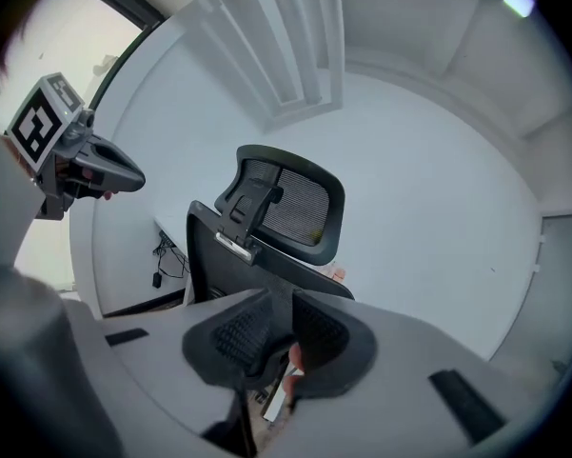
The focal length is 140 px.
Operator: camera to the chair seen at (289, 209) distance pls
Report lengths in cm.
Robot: 28.3 centimeters.
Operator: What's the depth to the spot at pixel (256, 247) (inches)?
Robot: 9.9 inches.
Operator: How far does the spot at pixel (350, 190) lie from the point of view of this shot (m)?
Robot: 0.839 meters.
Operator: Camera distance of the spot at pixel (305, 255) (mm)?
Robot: 278 millimeters.
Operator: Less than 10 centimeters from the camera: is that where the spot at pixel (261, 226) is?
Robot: No.
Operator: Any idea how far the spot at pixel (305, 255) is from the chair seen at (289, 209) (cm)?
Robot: 9.8 centimeters.
